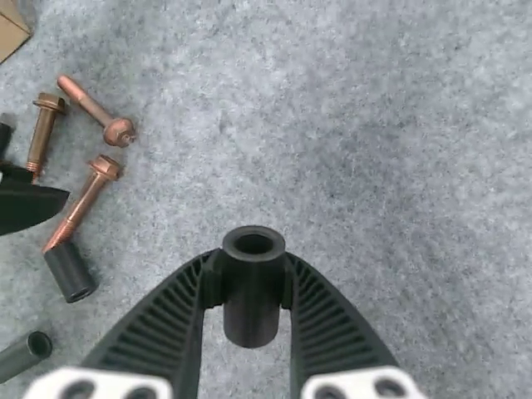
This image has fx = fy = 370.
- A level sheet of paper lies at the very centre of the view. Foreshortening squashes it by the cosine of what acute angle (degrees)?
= 15
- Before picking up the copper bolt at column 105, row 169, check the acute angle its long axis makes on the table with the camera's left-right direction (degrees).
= 58
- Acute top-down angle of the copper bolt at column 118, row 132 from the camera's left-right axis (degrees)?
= 36
